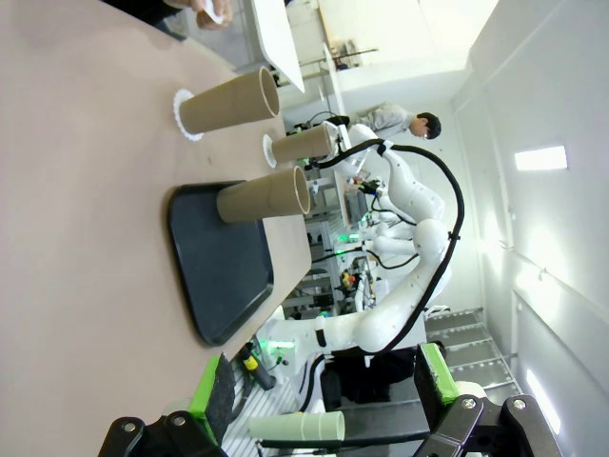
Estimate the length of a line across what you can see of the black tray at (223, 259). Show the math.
Real size ≈ 26.3 cm
Edge pixels: (205, 184), (239, 327)
Size in the image = √((239 − 205)² + (327 − 184)²) = 147 px
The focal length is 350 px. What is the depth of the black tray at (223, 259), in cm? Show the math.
Depth = focal length × real size ÷ size in the image = 350 × 26.3 ÷ 147 = 62.6 cm
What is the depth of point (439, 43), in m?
4.172
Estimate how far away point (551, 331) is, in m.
2.800
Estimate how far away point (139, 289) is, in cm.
40.1
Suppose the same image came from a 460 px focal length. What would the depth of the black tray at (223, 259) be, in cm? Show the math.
Depth = focal length × real size ÷ size in the image = 460 × 26.3 ÷ 147 = 82.3 cm
